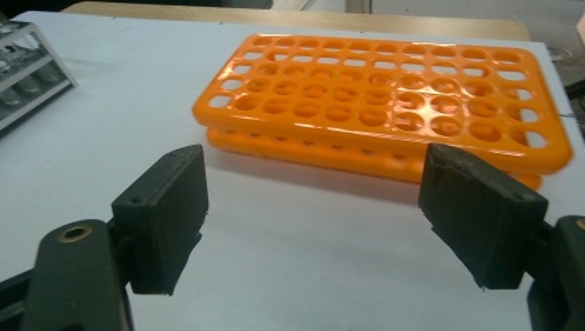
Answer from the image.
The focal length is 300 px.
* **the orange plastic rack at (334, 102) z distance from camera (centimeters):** 20.9
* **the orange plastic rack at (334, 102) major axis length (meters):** 0.239
